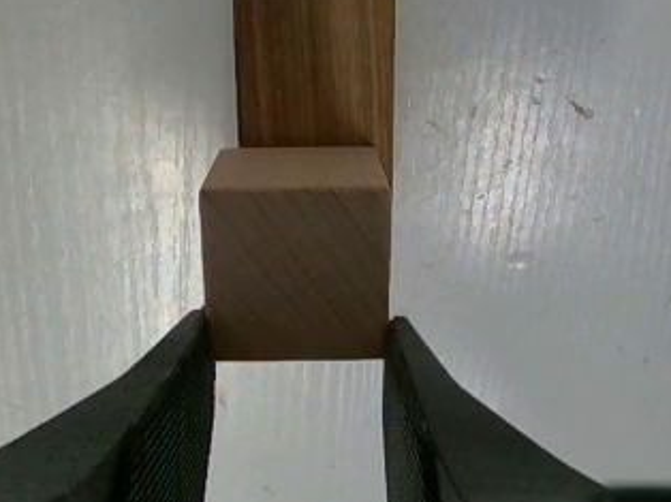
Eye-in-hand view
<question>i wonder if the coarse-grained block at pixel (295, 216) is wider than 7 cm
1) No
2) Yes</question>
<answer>1)</answer>
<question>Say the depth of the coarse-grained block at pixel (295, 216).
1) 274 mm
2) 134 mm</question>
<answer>2)</answer>
